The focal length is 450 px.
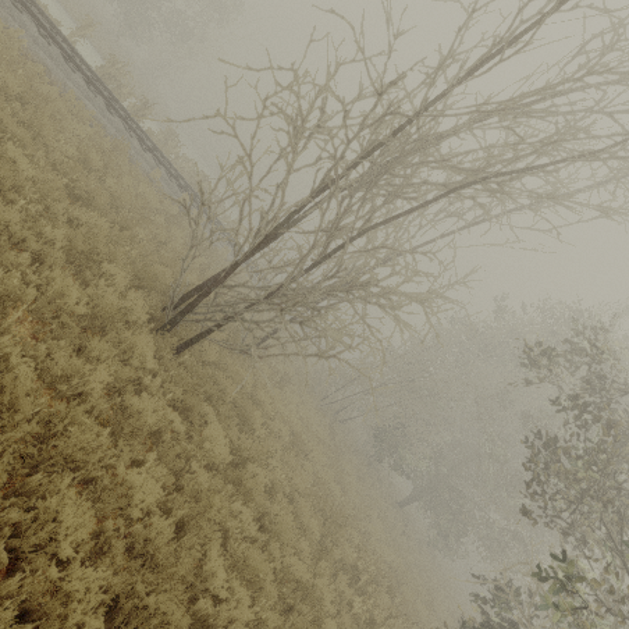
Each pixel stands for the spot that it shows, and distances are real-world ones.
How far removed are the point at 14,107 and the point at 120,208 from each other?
3.25 meters

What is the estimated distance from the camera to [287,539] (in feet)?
26.1

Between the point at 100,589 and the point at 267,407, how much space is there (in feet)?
26.4

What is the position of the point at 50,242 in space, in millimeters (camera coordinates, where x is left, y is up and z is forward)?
(3953, 1094, 6556)

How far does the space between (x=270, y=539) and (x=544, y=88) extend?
8.59m

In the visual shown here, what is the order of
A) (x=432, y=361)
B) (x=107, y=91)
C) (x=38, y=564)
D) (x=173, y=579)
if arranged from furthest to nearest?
(x=432, y=361) > (x=107, y=91) > (x=173, y=579) > (x=38, y=564)

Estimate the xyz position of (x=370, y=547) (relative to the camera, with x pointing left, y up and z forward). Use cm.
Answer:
(-179, -734, 1508)

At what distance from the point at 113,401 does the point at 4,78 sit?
6.68m

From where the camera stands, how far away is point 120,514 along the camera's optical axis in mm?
5322

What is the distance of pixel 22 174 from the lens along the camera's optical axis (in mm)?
6804

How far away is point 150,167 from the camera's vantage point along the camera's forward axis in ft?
54.2

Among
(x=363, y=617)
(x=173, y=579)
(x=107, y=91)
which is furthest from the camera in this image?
(x=107, y=91)

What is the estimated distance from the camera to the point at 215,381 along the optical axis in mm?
10353

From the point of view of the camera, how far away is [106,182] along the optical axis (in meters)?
10.6

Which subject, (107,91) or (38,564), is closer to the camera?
(38,564)

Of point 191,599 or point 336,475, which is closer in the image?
point 191,599

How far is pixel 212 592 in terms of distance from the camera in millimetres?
5625

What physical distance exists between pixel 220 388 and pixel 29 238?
5.08m

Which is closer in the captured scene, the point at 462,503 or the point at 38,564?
the point at 38,564

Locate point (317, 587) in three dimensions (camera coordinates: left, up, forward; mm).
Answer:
(-54, -4644, 8183)

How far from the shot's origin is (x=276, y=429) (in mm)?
12290

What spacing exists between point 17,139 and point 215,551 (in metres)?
7.26

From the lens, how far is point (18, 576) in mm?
3688
